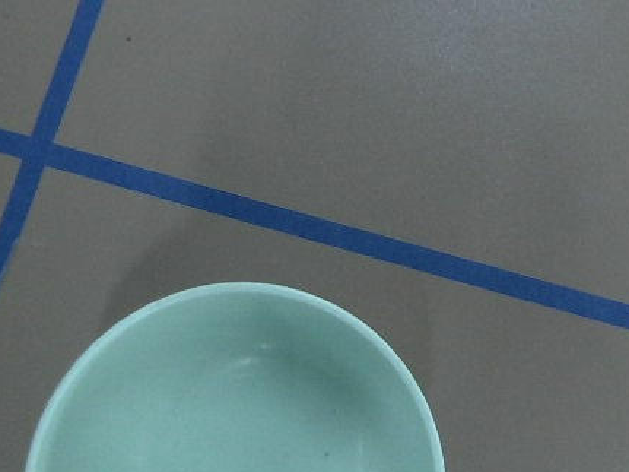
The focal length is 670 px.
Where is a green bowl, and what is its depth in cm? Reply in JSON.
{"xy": [238, 402], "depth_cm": 26.4}
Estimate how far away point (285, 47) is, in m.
0.29
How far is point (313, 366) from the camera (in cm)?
26.3
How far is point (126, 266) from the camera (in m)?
0.28
